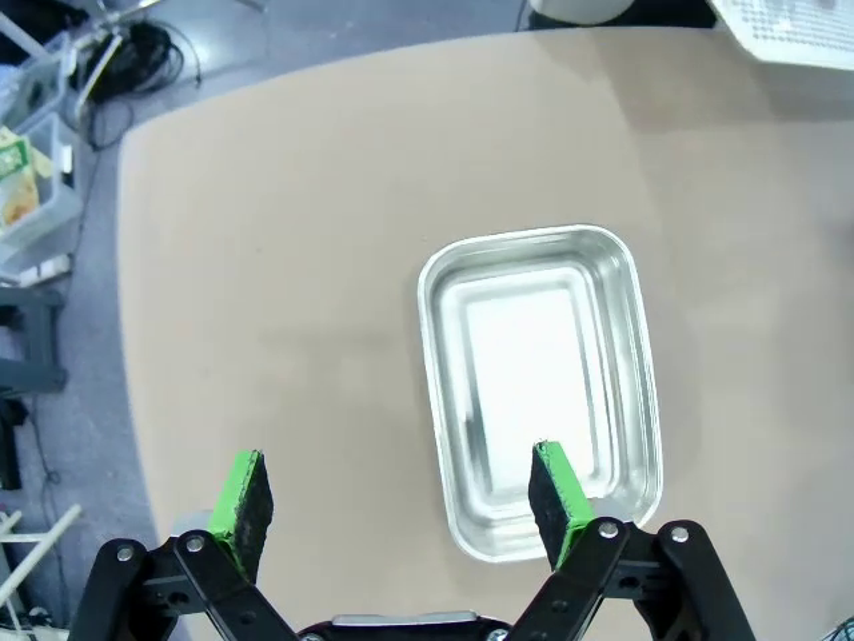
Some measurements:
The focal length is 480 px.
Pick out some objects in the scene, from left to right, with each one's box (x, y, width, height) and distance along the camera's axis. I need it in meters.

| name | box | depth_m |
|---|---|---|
| clear plastic bin | [0, 114, 83, 150] | 1.199 |
| gray plastic stool | [0, 287, 68, 111] | 1.138 |
| black cable | [28, 397, 43, 229] | 1.233 |
| black cable | [87, 97, 49, 55] | 1.302 |
| black cable | [127, 41, 58, 55] | 1.299 |
| silver metal tray | [418, 226, 244, 336] | 0.315 |

